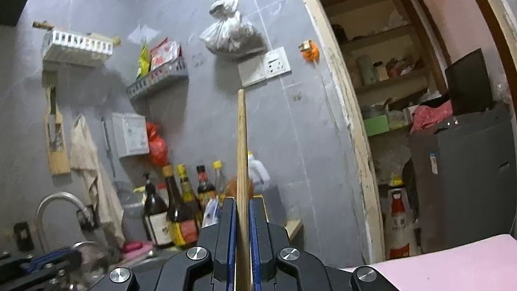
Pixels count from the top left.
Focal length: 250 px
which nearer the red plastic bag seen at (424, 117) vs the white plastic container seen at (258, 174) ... The white plastic container.
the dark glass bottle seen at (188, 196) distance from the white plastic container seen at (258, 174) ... 25.1 cm.
